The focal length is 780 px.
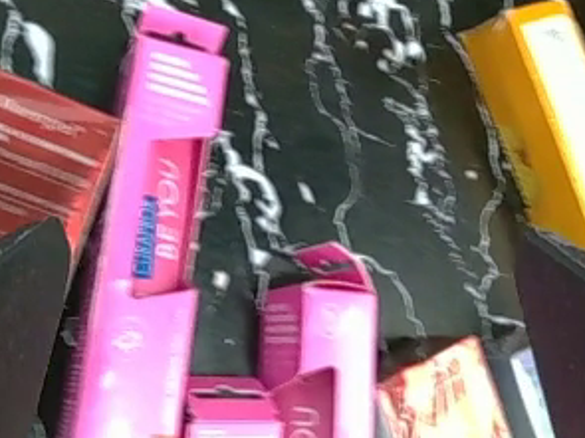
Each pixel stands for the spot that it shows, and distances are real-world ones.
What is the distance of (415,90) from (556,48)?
0.257 ft

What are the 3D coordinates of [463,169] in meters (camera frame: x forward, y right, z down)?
(0.409, 0.091, -0.027)

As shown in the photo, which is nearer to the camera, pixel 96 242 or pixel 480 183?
pixel 96 242

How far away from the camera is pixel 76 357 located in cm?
27.8

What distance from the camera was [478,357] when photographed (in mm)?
341

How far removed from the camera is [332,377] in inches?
12.19

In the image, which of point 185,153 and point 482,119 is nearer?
point 185,153

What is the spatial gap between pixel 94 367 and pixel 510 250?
0.774 feet

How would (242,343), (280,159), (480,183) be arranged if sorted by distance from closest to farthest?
(242,343) < (280,159) < (480,183)

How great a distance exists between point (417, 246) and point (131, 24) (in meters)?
0.174

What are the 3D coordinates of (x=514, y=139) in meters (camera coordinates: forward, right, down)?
(0.415, 0.120, -0.043)

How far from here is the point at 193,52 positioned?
31.0 centimetres

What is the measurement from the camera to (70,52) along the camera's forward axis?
0.320 meters

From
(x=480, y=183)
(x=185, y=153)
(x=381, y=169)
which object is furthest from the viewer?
(x=480, y=183)

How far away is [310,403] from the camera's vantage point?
0.309m

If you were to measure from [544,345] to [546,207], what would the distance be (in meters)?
0.293

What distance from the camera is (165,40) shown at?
0.314 metres

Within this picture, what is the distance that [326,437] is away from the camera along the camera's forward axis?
1.004ft

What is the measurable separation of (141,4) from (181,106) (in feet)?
0.215

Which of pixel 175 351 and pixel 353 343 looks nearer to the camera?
pixel 175 351

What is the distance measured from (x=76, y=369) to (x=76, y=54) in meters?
0.130

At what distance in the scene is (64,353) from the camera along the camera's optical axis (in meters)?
0.301

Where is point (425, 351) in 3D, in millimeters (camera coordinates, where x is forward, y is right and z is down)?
(352, 60, 59)
